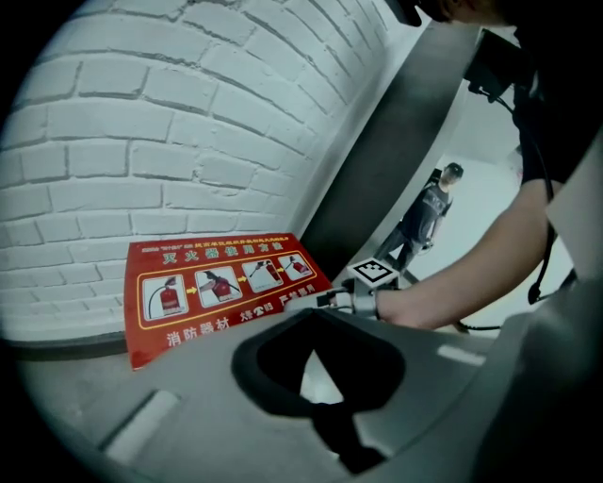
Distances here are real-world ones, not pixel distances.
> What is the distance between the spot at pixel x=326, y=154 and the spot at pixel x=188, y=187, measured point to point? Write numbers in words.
thirty-five centimetres
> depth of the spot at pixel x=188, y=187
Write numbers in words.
twenty-one centimetres
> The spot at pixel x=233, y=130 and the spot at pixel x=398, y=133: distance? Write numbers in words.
forty centimetres
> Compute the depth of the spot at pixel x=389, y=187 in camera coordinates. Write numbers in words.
thirty-four centimetres
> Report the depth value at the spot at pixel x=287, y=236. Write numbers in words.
thirty-nine centimetres
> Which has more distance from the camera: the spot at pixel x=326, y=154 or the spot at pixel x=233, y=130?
the spot at pixel x=326, y=154
